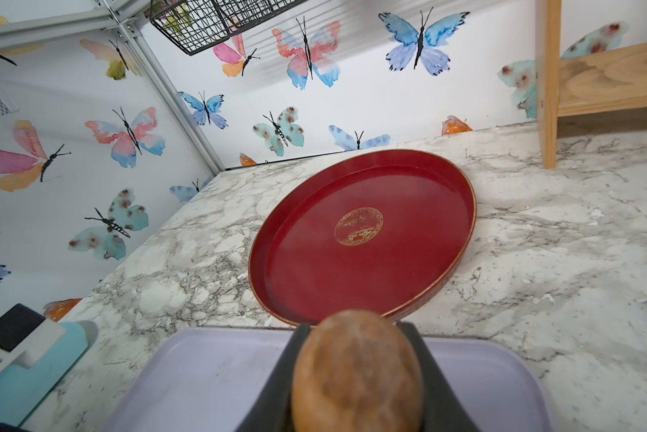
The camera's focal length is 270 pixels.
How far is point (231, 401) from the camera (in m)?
0.25
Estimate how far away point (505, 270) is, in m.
0.26
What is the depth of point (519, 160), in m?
0.37
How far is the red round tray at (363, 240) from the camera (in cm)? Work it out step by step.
True size ≈ 29.1 cm
Edges: (254, 242), (472, 229)
Size in the image = sqrt((472 - 254)^2 + (242 - 229)^2) = 218 px
Distance from the camera = focal length * true size / size in the image = 270 * 29.1 / 218 = 36.0 cm
